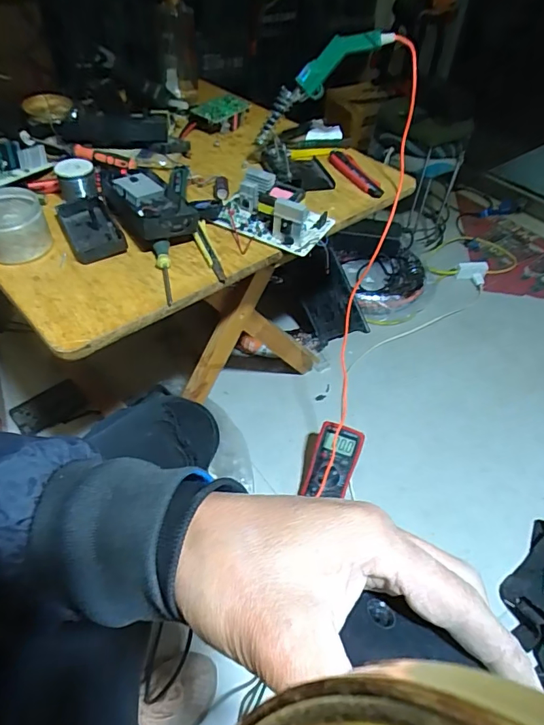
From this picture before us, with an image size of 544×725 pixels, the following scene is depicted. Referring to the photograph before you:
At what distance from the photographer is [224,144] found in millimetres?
851

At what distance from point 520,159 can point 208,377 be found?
1540mm

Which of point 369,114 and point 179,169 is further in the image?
point 369,114

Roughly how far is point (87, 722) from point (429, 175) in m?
1.497

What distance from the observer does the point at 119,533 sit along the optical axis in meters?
0.196

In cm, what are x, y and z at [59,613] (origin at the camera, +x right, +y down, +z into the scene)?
(-10.4, 12.3, 22.5)

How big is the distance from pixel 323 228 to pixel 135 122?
368 mm

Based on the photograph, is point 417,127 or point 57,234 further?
point 417,127

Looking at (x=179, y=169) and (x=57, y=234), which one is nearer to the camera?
(x=57, y=234)

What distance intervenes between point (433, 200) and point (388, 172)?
0.981 m

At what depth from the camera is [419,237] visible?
1.537m

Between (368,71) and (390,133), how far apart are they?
0.323 meters

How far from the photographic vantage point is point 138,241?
603mm

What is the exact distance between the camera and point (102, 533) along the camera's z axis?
0.199 m

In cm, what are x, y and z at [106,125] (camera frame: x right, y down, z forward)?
(-27.6, -39.5, 76.3)

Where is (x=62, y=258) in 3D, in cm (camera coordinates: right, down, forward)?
(-26.9, -13.3, 58.9)

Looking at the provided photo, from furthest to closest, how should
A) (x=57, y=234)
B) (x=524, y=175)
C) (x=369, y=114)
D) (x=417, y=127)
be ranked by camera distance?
(x=524, y=175), (x=369, y=114), (x=417, y=127), (x=57, y=234)

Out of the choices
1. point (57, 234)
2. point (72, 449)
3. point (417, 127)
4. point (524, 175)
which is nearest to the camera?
point (72, 449)

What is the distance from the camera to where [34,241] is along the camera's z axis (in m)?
0.580

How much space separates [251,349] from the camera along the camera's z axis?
121.0 cm

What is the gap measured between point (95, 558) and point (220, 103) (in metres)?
0.854

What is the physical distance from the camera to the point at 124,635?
42.3cm

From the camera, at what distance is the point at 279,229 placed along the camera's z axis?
63.5 centimetres
